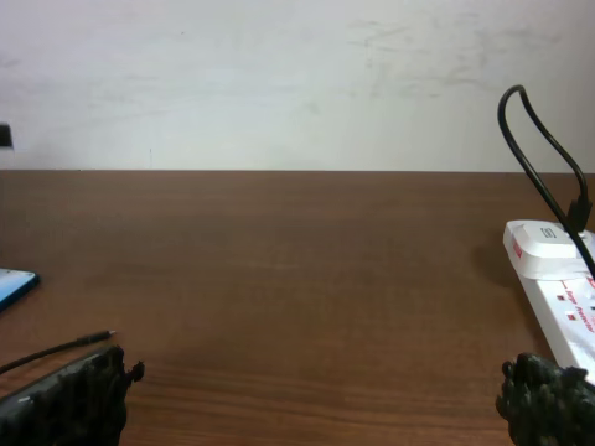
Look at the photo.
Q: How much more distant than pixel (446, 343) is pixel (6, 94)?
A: 34.0 centimetres
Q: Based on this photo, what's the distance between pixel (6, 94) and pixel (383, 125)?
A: 58.6 centimetres
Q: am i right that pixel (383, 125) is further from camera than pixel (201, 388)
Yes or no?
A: Yes
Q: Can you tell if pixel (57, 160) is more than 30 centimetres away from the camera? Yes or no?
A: Yes
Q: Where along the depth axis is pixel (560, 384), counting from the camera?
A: 7.2 centimetres
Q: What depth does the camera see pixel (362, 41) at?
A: 52.5 centimetres
